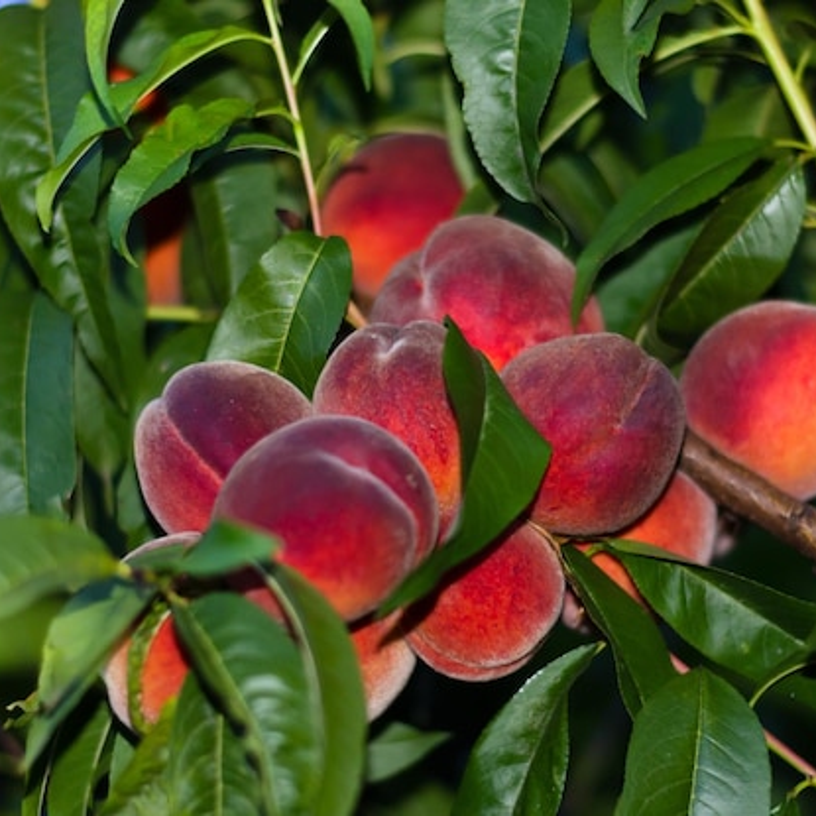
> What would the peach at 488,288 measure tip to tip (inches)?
3.1in.
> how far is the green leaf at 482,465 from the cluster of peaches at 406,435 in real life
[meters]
0.082m.
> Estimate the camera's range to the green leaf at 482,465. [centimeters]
72.6cm.
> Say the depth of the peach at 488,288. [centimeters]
88.9cm.
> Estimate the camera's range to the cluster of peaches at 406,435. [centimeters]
80.4cm.
